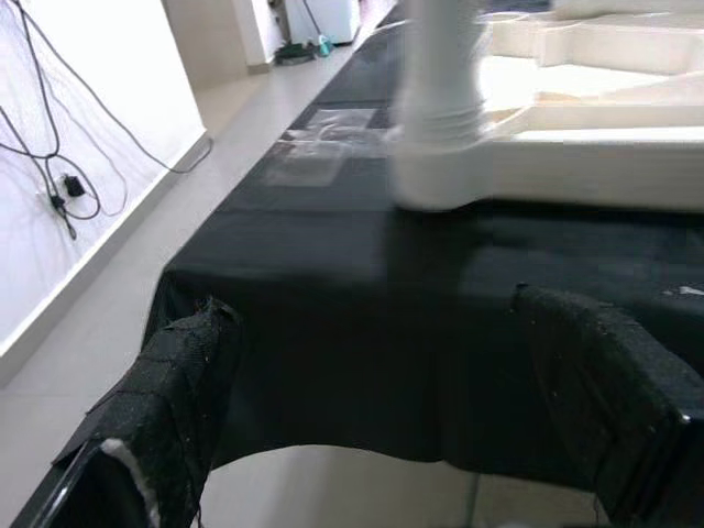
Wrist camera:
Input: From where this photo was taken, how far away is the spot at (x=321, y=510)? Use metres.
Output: 0.792 m
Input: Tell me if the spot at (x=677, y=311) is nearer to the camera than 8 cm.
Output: No
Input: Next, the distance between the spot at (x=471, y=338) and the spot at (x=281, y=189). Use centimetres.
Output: 17.9 cm
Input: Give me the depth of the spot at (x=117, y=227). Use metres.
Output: 1.475 m
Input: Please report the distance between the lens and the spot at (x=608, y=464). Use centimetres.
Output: 7.2 cm
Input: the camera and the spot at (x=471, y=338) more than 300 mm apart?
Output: No
